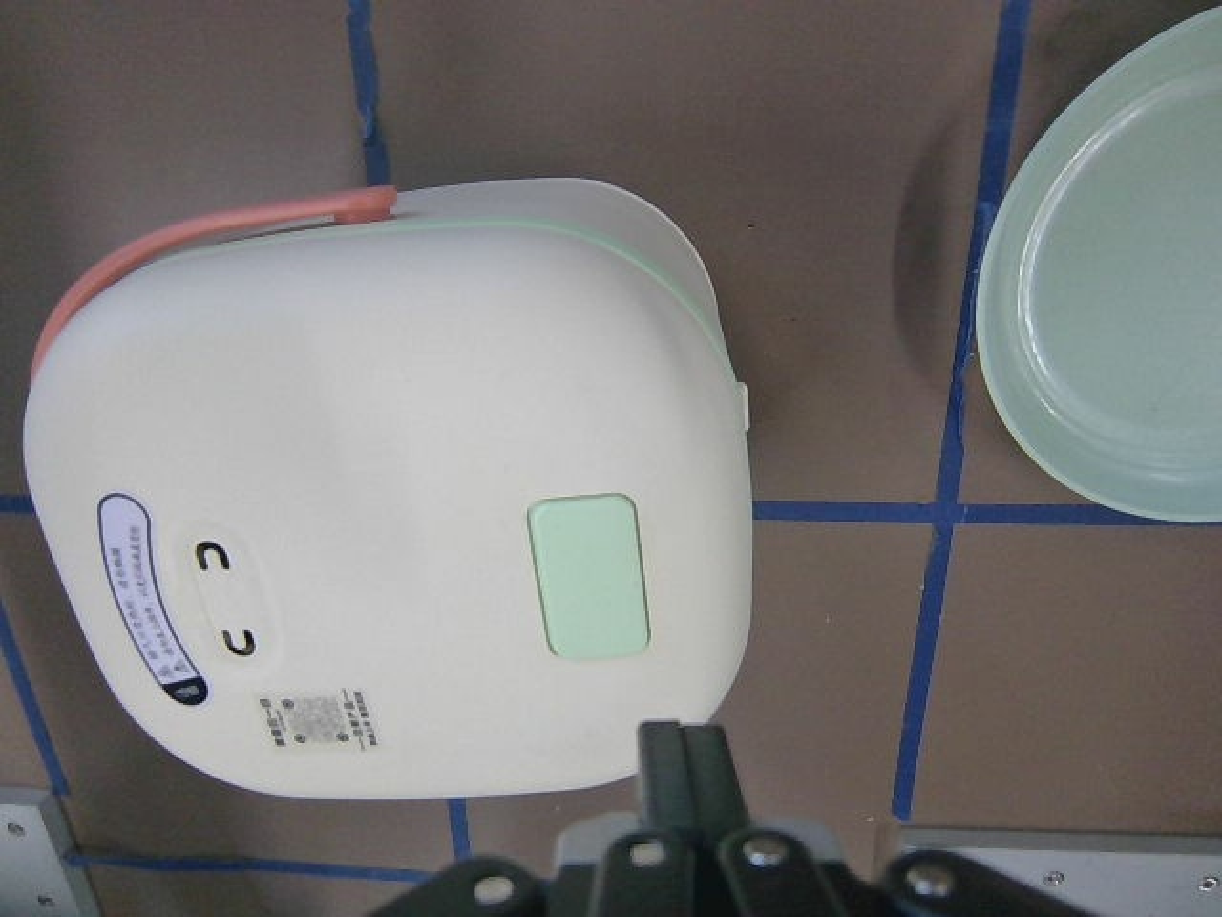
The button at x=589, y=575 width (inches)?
Maybe 1.0 inches.

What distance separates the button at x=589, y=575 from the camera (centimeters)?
Somewhere near 21.1 centimeters.

